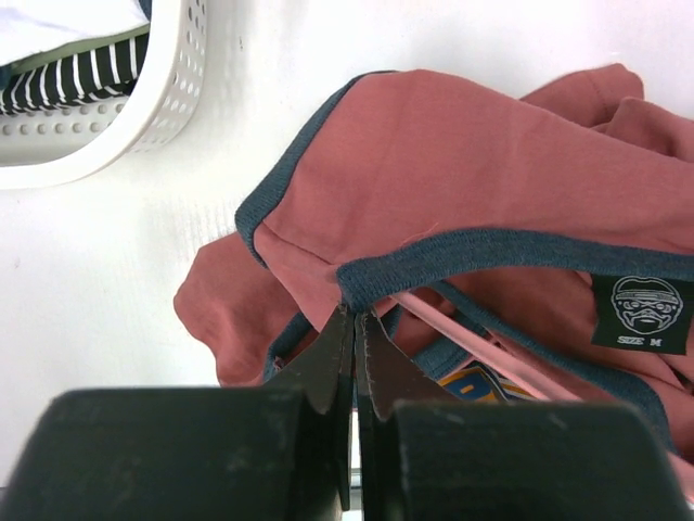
The z-distance from the camera to the black size label at 642,313 is 168 mm.
The camera is separated from pixel 569,210 by 162 mm.
The camera sees pixel 334,40 at a depth of 244 mm.
From where the picture was taken, pixel 407,175 is about 160 mm away.
Measured from the camera, the farther of pixel 607,73 and pixel 526,444 is pixel 607,73.
In the real scene, the black size label at 642,313 and pixel 607,73 are separated by 136 mm, point to point.
The straight-line distance between pixel 80,299 and pixel 334,40 is 234 mm.
